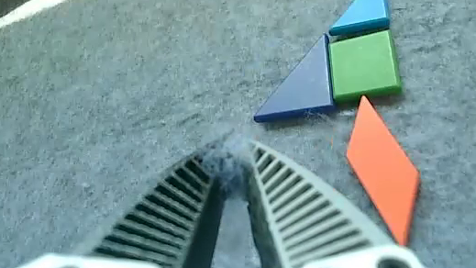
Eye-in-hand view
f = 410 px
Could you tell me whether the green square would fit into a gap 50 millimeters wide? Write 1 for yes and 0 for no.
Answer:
1
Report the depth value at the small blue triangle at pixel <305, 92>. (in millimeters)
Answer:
228 millimeters
